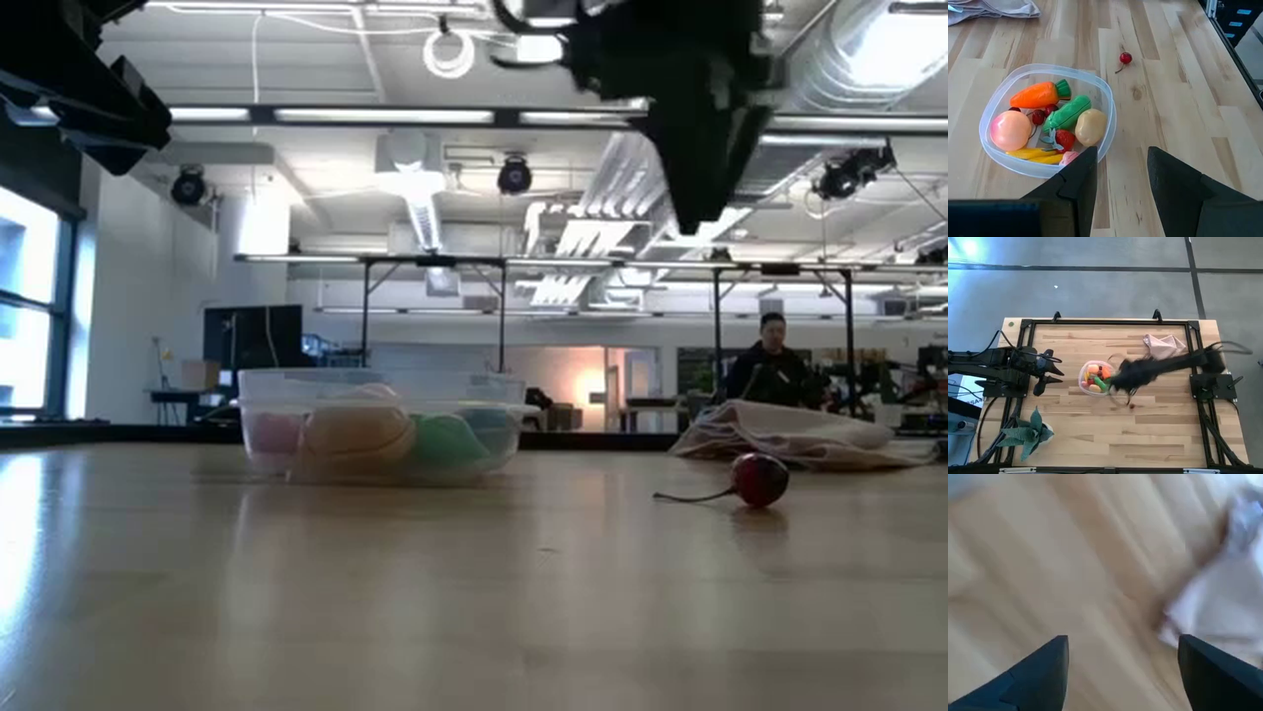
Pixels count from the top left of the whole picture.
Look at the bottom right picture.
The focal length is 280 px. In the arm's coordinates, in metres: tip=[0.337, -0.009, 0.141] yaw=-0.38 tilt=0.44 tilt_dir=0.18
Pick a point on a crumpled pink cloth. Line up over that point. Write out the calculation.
Crumpled pink cloth: pixel (1243, 598)
Where the gripper would land: (1043, 597)
Offset right in the image ≈ 0.266 m
Offset up in the image ≈ -0.013 m
Image right, in the arm's axes = (cos(yaw), sin(yaw)) = (cos(-0.38), sin(-0.38)) = (0.929, -0.371)
Image up, in the arm's axes = (-sin(yaw), cos(yaw)) = (0.371, 0.929)
Move = offset right · image right + offset up · image up = 0.266 · (0.929, -0.371) + (-0.013) · (0.371, 0.929) = (0.242, -0.111) m
New position = tip + move = (0.337, -0.009) + (0.242, -0.111) = (0.579, -0.120) m
Length of the move = √(0.242² + (-0.111)²) = 0.266 m
Lined up to begin with (within 0.02 m)? 0.266 ≥ 0.02, so no
